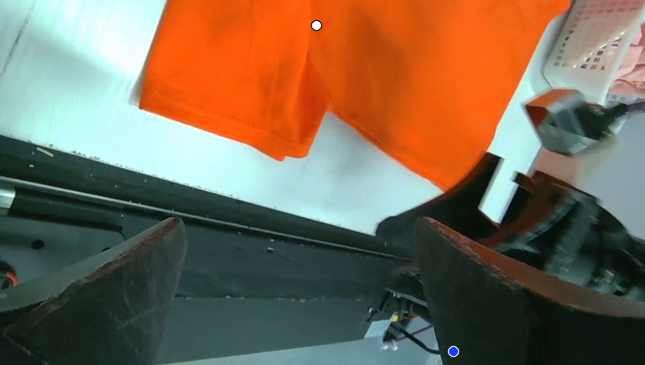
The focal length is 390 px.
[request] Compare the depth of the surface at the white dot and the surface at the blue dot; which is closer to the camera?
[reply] The surface at the blue dot
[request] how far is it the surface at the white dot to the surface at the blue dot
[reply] 257mm
